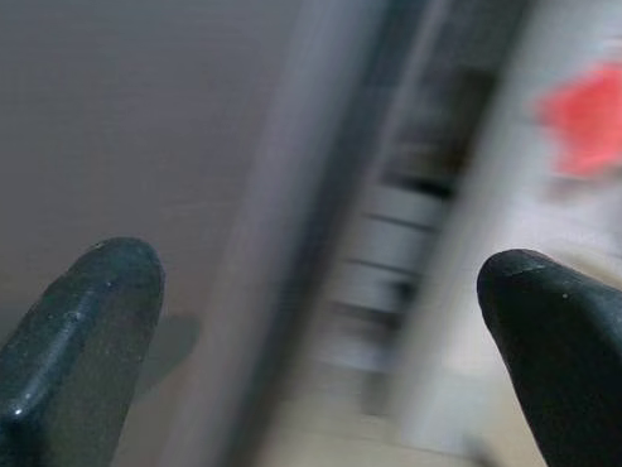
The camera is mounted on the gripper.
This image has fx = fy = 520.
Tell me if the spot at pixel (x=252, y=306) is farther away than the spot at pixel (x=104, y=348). Yes.
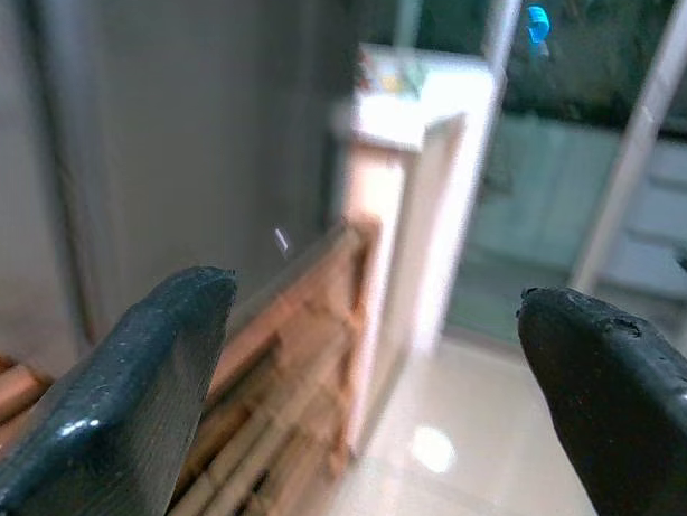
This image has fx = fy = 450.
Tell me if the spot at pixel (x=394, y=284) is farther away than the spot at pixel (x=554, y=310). Yes.
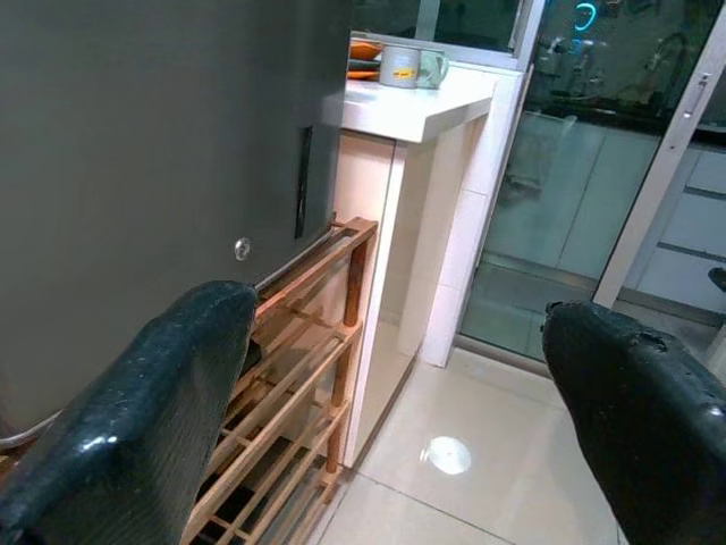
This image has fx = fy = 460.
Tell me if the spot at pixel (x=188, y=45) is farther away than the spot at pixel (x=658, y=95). No.
